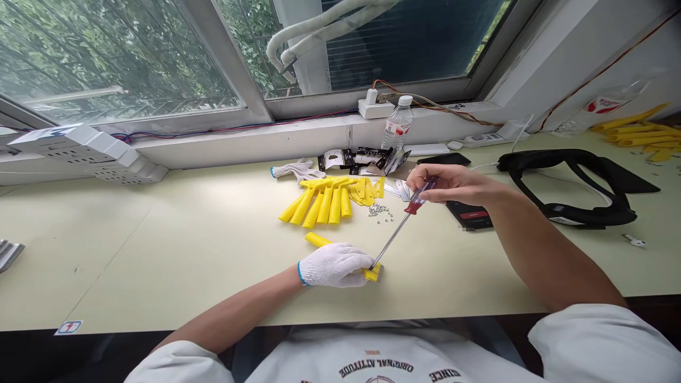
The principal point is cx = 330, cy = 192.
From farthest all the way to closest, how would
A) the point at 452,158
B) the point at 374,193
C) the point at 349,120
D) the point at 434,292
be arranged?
the point at 452,158, the point at 349,120, the point at 374,193, the point at 434,292

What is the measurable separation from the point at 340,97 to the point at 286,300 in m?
0.712

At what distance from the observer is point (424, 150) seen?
1.926 ft

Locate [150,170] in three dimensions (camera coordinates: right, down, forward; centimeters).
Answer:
(-67.1, -10.9, 62.9)

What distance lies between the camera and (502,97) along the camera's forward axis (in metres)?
0.493

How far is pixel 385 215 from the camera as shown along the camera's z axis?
1.450 feet

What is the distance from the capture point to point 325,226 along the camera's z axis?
437 mm

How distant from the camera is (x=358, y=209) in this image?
460 mm

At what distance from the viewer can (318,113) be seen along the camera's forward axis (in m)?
0.599

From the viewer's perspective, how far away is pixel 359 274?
11.89 inches

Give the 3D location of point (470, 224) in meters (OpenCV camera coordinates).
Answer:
(0.325, 0.100, 0.395)

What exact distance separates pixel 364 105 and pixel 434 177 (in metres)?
0.406

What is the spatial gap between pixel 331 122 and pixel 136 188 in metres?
0.789

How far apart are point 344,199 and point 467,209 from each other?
1.011ft

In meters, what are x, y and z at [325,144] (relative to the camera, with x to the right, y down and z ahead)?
(-0.018, -0.220, 0.581)

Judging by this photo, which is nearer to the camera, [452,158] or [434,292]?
[434,292]

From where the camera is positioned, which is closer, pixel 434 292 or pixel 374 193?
pixel 434 292

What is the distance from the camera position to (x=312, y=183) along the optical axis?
0.497 m

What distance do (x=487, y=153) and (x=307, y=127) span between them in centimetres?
58.9

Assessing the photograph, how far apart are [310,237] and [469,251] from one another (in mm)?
344

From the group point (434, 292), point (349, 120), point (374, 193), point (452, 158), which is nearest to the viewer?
point (434, 292)

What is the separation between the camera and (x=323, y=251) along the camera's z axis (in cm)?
32.8
